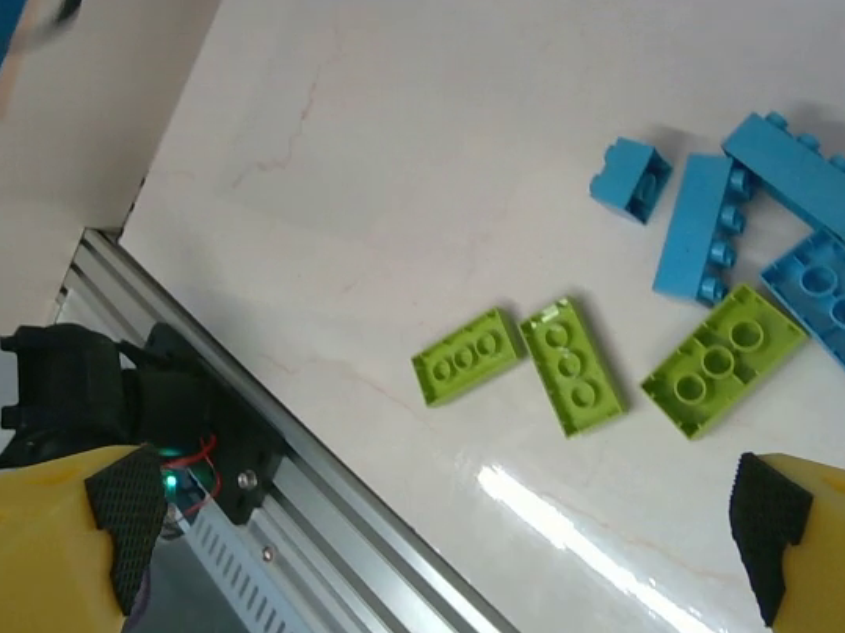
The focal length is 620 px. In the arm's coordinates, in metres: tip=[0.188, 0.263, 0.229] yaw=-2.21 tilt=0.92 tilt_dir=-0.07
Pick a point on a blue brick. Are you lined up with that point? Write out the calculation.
Blue brick: pixel (841, 301)
Going straight down, the gripper lands at: (732, 446)
Offset right in the picture ≈ 0.049 m
Offset up in the picture ≈ 0.055 m
Picture right, in the arm's axes = (cos(yaw), sin(yaw)) = (cos(-2.21), sin(-2.21)) = (-0.597, -0.803)
Picture up, in the arm's axes = (-sin(yaw), cos(yaw)) = (0.803, -0.597)
Move = offset right × picture right + offset up × picture up = 0.049 × (-0.597, -0.803) + 0.055 × (0.803, -0.597) = (0.015, -0.072) m
Target = tip + move = (0.188, 0.263) + (0.015, -0.072) = (0.203, 0.191) m
Distance to move = √(0.015² + (-0.072)²) = 0.074 m
Lined up (within 0.02 m)? 0.074 ≥ 0.02, so no
